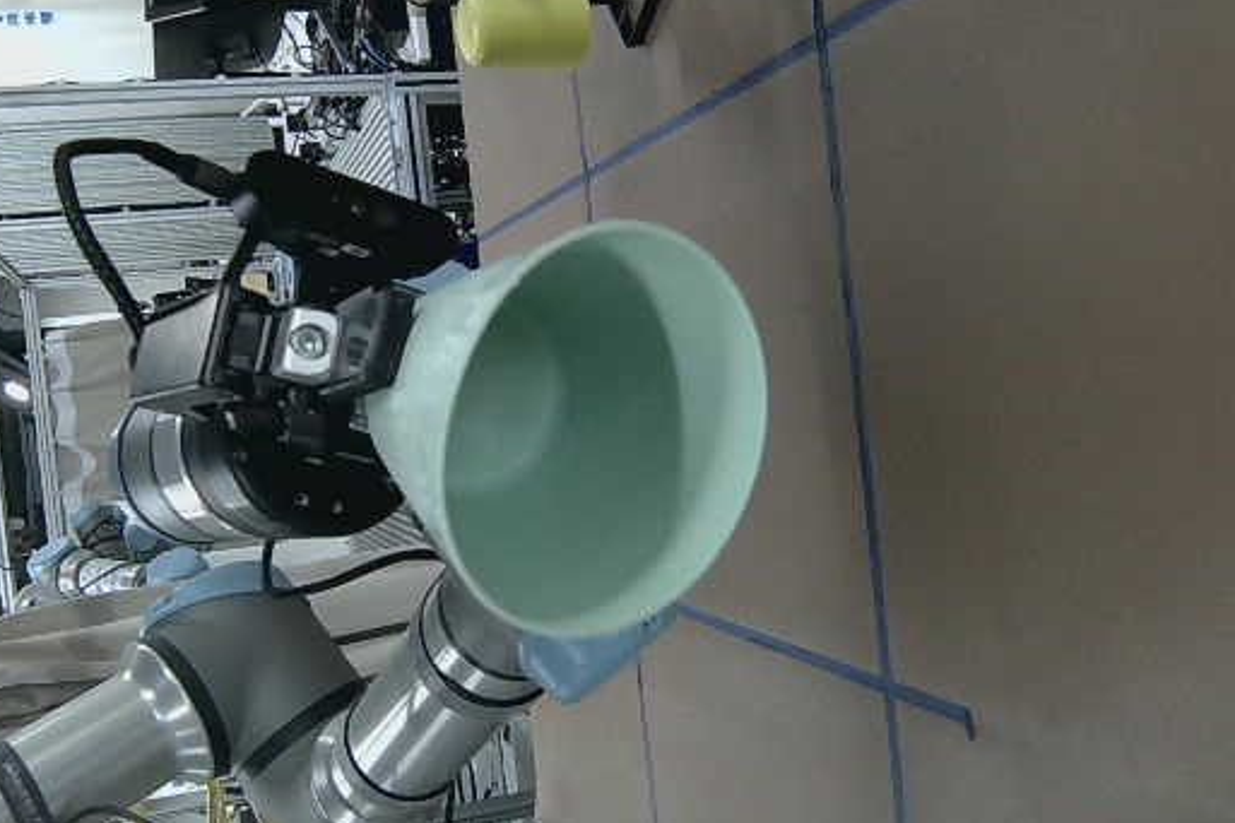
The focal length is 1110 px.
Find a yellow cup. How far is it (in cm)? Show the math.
Pixel: (521, 22)
Edges: (456, 18), (591, 18)
Apparent size = 591 - 456 = 135 px
Actual size ≈ 10.1 cm
Depth = focal length * actual size / apparent size = 1110 * 10.1 / 135 = 83.0 cm
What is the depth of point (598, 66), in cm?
100.6
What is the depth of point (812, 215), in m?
0.708
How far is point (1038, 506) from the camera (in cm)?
54.8
